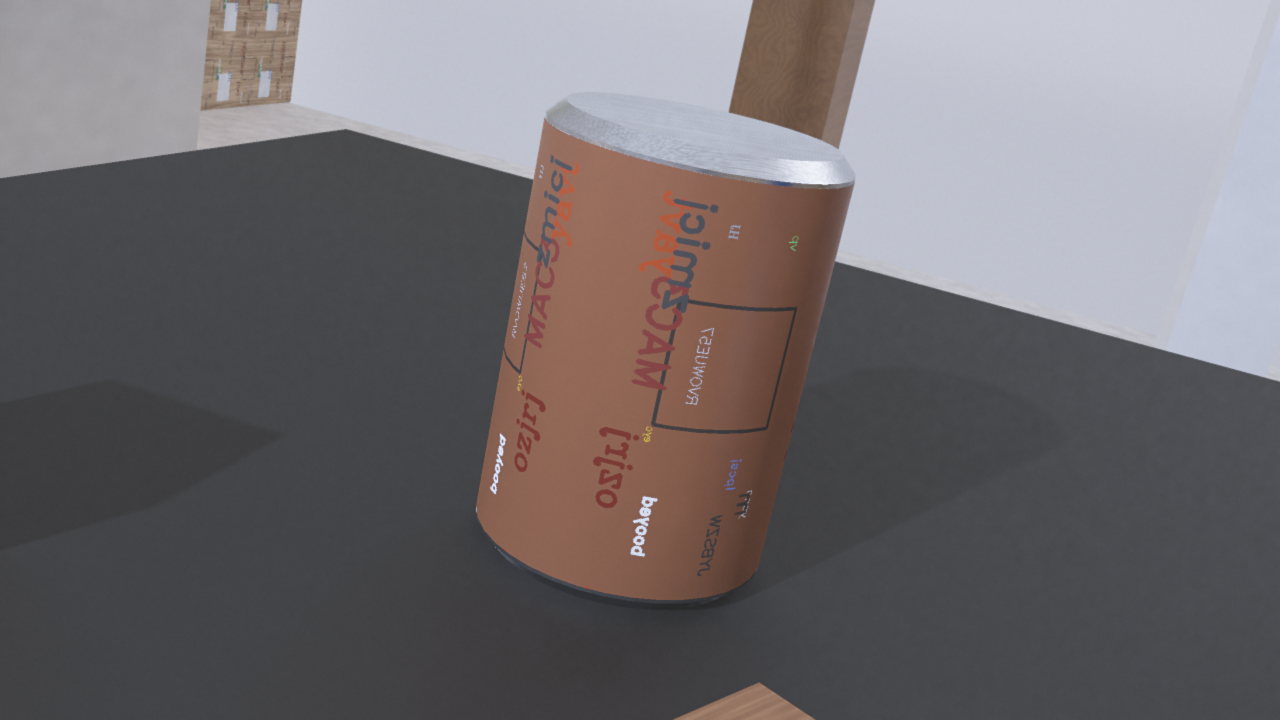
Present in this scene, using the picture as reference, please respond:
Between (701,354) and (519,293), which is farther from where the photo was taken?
(519,293)

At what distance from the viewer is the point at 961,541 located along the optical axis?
39.2 centimetres

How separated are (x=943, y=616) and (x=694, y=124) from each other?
0.14 metres

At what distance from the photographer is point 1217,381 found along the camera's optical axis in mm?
637

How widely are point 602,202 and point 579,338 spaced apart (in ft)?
0.10

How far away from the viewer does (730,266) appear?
285 millimetres

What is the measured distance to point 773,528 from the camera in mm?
374

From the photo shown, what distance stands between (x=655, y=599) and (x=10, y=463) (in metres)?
0.16

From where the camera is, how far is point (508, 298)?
53.4 centimetres

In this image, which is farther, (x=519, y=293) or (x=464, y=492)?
(x=464, y=492)

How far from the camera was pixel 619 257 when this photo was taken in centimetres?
28.6

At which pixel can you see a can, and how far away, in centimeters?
(657, 346), 29.0 centimeters

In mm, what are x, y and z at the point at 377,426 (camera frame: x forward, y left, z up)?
(386, 76, -19)

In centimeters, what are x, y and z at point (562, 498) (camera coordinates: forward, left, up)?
(30.5, 1.8, -3.2)

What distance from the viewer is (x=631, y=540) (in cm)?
30.4

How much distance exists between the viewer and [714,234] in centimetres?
28.2

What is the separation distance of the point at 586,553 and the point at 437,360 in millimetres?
160

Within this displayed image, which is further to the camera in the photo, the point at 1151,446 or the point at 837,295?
the point at 837,295
